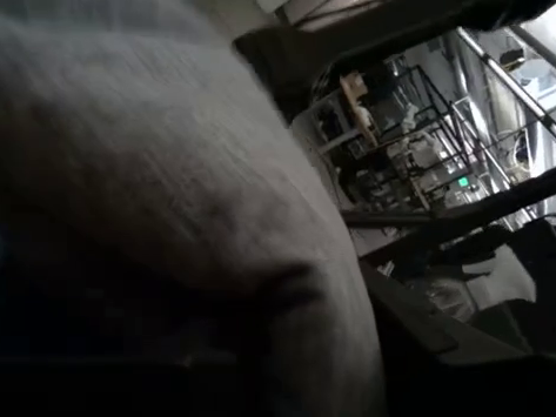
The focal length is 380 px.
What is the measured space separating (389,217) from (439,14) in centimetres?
25.8

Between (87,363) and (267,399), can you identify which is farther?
(267,399)

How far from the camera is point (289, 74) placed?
0.33 m

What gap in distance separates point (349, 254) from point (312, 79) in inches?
11.28

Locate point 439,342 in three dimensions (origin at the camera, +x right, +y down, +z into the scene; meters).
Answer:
(0.026, 0.022, 0.062)

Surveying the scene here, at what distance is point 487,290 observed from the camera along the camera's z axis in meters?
0.40

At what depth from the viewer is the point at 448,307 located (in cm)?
41.0

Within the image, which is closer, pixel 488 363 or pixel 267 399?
pixel 488 363

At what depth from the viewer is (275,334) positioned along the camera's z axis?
6.8cm

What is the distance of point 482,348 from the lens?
60 millimetres

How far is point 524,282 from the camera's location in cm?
39.1

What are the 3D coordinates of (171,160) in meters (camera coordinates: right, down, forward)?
(-0.018, -0.008, 0.064)

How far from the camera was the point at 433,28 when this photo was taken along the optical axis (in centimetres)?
35.2

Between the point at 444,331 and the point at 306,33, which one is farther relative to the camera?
the point at 306,33

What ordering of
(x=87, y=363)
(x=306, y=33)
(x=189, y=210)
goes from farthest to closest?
(x=306, y=33), (x=189, y=210), (x=87, y=363)

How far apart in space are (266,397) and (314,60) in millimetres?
312

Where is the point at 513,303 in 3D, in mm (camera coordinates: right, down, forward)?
(256, 104, 411)

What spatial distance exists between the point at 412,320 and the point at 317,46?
1.021ft

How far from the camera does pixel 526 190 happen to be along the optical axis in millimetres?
531

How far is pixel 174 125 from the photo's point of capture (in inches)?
2.58

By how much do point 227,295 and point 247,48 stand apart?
309 millimetres

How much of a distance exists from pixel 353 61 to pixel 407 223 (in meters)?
0.26

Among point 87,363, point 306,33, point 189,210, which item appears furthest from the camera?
point 306,33
